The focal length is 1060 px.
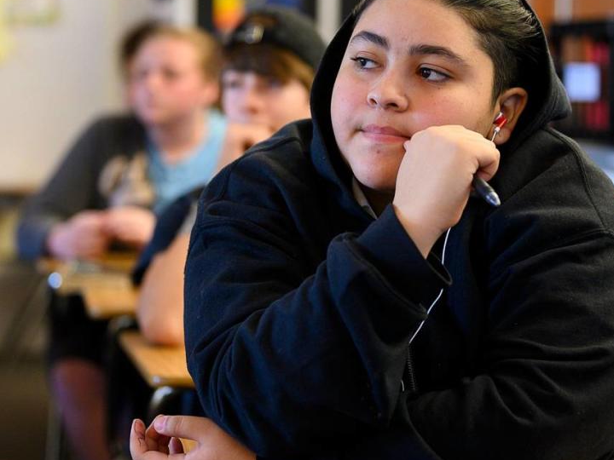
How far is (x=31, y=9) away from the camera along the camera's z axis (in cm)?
555

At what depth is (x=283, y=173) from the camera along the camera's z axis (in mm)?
1319

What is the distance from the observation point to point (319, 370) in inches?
43.1

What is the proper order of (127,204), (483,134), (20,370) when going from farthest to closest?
(20,370) → (127,204) → (483,134)

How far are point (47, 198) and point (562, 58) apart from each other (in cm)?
173

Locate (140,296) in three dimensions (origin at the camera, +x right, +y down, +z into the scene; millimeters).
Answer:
(-342, 136, 2200)

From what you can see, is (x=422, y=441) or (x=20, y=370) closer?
(x=422, y=441)

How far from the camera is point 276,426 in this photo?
3.75 ft

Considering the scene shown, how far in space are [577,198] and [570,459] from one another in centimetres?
30

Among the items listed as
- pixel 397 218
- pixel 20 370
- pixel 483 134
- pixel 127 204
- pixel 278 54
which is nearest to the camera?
pixel 397 218

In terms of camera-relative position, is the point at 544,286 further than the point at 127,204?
No

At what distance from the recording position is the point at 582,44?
290cm

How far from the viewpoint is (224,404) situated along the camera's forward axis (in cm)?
120

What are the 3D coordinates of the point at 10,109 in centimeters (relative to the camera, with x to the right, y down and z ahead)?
(-154, -63, 558)

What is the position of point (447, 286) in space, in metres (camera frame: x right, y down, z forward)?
(0.15, 0.06, 1.10)

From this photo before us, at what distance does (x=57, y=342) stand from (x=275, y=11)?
1.30 m

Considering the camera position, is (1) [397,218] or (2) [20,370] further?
(2) [20,370]

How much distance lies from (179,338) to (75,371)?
1065 millimetres

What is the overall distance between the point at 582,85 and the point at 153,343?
1.38m

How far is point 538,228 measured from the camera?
121 centimetres

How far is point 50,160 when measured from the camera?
558cm

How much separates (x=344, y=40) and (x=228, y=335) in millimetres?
422

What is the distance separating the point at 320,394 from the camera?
3.62 feet
